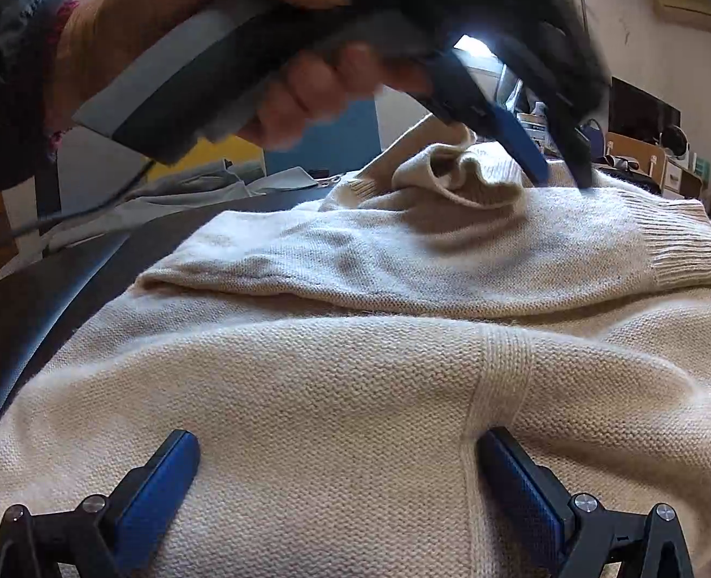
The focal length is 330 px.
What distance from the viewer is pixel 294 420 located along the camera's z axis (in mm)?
103

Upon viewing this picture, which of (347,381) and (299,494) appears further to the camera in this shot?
(347,381)

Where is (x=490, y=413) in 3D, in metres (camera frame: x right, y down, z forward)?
(0.047, 0.041, 0.102)

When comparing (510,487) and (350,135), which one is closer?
(510,487)

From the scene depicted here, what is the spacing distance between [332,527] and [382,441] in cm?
3.2

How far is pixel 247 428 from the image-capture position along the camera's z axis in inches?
4.04

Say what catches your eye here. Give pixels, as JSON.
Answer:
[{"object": "black padded seat", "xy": [15, 300]}]

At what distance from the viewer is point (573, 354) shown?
3.97 inches

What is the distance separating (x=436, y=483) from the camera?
0.09 m

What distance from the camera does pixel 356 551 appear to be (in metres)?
0.07

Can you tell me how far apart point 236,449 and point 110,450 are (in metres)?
0.06

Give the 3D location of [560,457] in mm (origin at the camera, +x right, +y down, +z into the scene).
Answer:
(76, 58, 93)

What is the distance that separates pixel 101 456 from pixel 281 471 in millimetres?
76

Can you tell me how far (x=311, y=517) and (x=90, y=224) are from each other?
102.3 cm

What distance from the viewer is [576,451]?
9.1 cm

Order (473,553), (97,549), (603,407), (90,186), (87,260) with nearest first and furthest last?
(97,549) → (473,553) → (603,407) → (87,260) → (90,186)

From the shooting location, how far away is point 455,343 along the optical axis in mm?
112

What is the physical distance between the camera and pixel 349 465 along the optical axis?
0.308 feet
